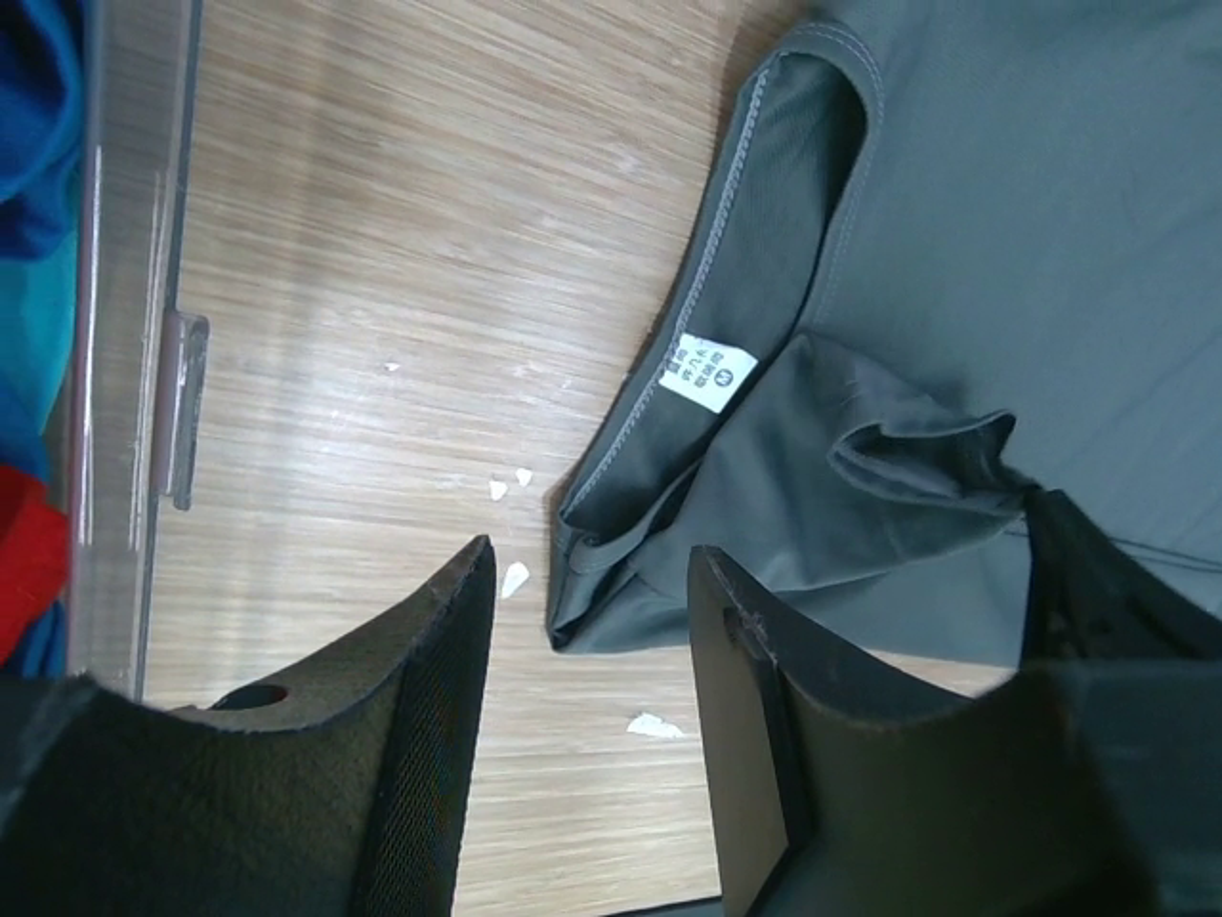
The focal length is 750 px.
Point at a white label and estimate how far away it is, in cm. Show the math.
Pixel: (707, 371)
Opposite edges: (693, 399), (721, 345)
Apparent size = sqrt((721 - 693)^2 + (399 - 345)^2) = 61 px
Physical size ≈ 2.2 cm
Distance from the camera = focal length * physical size / apparent size = 750 * 2.2 / 61 = 27.0 cm
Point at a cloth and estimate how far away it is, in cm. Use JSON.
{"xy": [978, 218], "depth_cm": 29.4}
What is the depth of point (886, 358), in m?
0.308
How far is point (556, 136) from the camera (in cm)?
22.1
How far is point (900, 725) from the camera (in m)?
0.045
